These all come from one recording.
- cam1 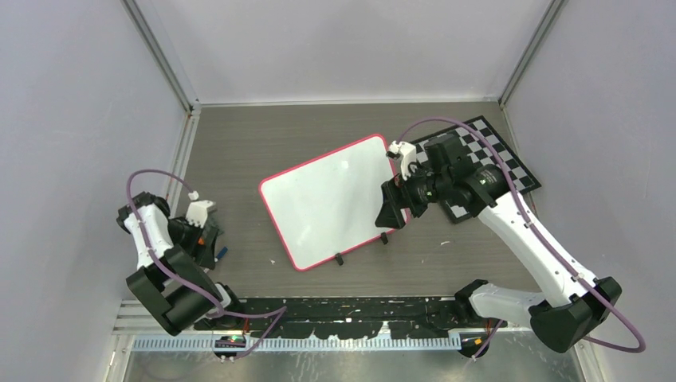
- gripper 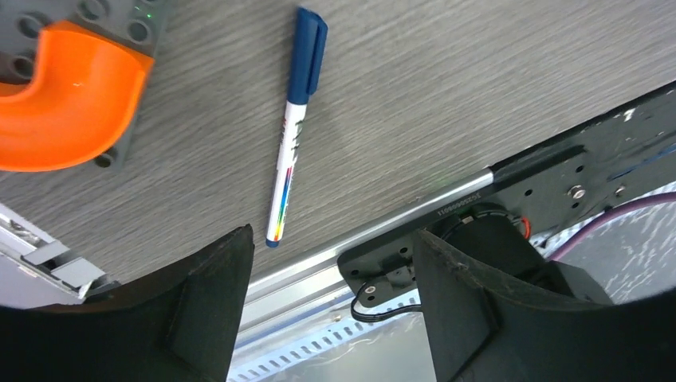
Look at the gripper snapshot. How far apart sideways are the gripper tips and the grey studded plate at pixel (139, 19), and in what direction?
0.075m left
